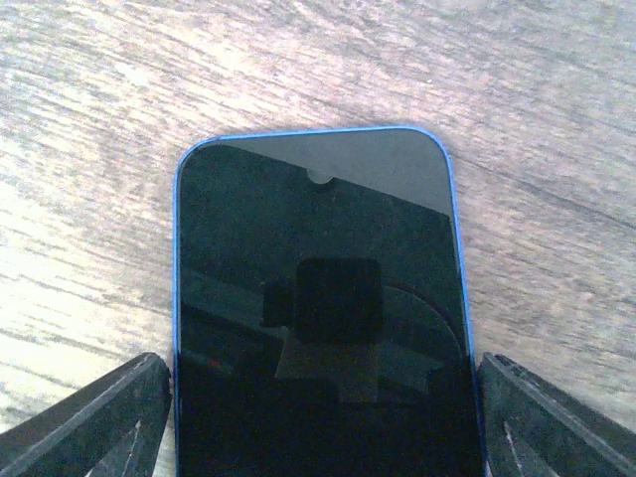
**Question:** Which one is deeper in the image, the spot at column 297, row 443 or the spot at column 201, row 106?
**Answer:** spot at column 201, row 106

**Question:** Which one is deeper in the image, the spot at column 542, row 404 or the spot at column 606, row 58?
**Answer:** spot at column 606, row 58

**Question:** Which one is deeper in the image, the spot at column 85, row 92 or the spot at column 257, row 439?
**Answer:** spot at column 85, row 92

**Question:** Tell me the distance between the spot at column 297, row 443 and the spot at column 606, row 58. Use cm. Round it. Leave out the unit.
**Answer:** 13

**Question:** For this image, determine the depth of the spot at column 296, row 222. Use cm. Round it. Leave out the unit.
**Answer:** 10

